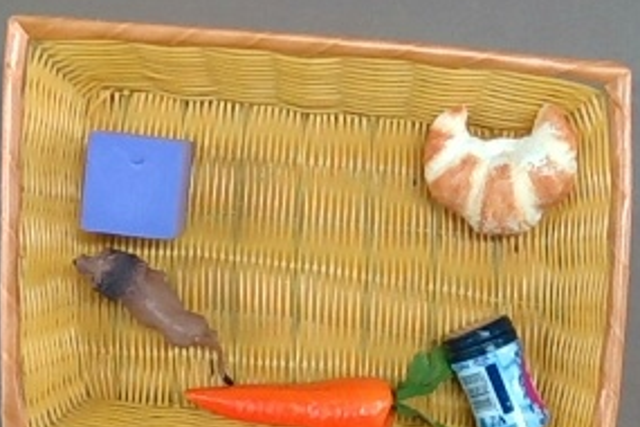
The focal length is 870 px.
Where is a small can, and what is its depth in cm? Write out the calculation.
Location: (488, 356)
Edges: (468, 395), (528, 371)
Size in the image = √((528 − 468)² + (395 − 371)²) = 65 px
Real size ≈ 4.2 cm
Distance from the camera = focal length × real size / size in the image = 870 × 4.2 / 65 = 56.2 cm
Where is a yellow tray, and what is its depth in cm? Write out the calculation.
Location: (317, 255)
Edges: (1, 243), (626, 287)
Size in the image = √((626 − 1)² + (287 − 243)²) = 627 px
Real size ≈ 39.5 cm
Distance from the camera = focal length × real size / size in the image = 870 × 39.5 / 627 = 54.8 cm
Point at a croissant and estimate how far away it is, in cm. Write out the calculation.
Location: (501, 185)
Edges: (425, 174), (575, 167)
Size in the image = √((575 − 425)² + (174 − 167)²) = 150 px
Real size ≈ 9.5 cm
Distance from the camera = focal length × real size / size in the image = 870 × 9.5 / 150 = 55.1 cm
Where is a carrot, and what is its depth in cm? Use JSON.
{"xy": [342, 405], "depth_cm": 58.7}
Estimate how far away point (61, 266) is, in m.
0.586
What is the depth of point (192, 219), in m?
0.606
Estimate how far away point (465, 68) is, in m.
0.540
